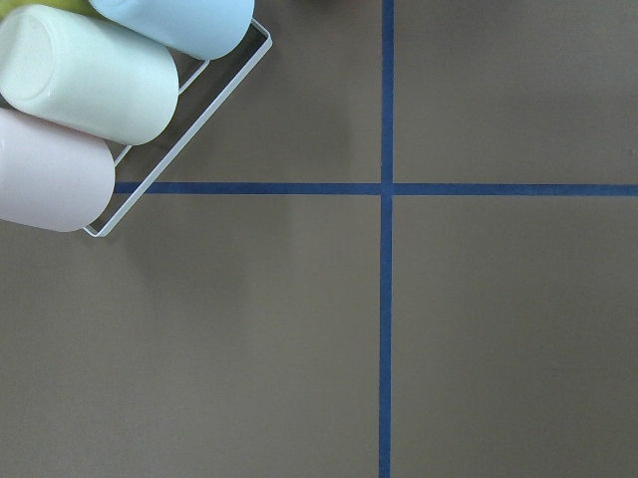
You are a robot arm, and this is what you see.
Need depth of the spot at x=497, y=295 from the camera.
=> 39.2 cm
Distance of the spot at x=497, y=295 relative to the spot at x=562, y=438?
=> 13.3 cm
Depth reading at the spot at x=459, y=148?
=> 39.3 cm
What's the camera's distance to the spot at x=562, y=438?
=> 39.1 cm
Is the spot at x=339, y=281 at less than 88 cm from the camera?
=> yep
is the spot at x=513, y=314 further away than 22 cm from cam
=> yep
